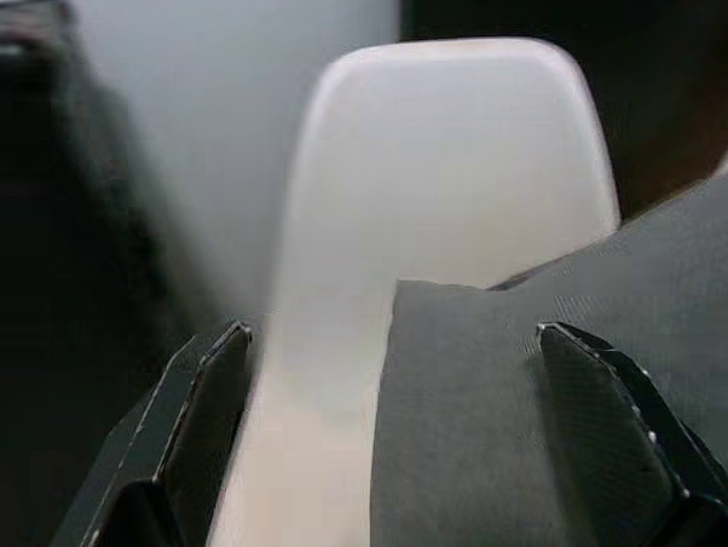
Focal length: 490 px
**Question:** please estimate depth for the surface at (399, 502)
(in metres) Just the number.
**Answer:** 0.122

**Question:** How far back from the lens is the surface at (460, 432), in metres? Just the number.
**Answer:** 0.124

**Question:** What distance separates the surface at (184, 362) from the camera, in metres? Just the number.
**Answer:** 0.087

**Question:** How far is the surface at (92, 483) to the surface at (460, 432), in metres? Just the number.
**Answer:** 0.084

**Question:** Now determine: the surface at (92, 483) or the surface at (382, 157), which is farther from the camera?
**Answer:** surface at (382, 157)

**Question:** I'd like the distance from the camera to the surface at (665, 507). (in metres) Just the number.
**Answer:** 0.068

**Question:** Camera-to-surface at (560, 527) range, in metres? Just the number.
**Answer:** 0.093

